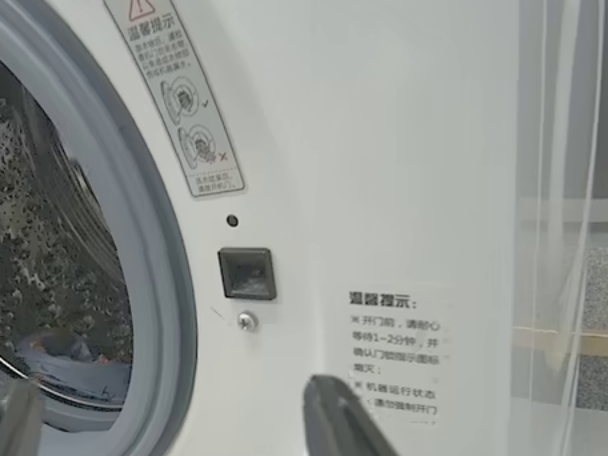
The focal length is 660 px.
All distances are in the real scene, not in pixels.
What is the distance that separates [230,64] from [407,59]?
6.0 cm

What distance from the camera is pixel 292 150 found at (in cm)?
22.3

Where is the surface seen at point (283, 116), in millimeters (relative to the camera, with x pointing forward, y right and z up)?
(220, -8, 36)

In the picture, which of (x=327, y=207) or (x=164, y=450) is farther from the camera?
(x=164, y=450)

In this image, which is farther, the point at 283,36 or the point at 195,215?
the point at 195,215

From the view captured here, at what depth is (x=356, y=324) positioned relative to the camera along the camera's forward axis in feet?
0.775

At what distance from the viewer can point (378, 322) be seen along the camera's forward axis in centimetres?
23.3

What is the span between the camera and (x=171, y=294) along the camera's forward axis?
0.935 feet

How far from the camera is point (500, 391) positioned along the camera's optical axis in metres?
0.229

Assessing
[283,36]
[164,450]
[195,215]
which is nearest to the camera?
[283,36]

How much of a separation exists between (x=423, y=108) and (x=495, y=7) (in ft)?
0.102

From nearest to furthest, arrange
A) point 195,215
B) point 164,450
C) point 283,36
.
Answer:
point 283,36
point 195,215
point 164,450

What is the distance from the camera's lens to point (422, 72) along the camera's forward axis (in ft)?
0.662

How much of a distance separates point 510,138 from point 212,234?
118mm

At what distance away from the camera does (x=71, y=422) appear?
1.437 feet

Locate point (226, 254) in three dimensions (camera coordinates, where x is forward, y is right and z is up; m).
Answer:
(0.266, -0.032, -0.011)

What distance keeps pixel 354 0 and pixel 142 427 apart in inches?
9.13

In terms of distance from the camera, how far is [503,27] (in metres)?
0.192

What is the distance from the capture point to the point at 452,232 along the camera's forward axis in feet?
0.704

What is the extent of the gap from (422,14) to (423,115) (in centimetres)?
2.8

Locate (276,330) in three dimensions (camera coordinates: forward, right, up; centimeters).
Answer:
(27.2, -1.2, -4.2)

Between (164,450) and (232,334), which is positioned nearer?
(232,334)

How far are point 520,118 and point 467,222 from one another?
3.2 cm
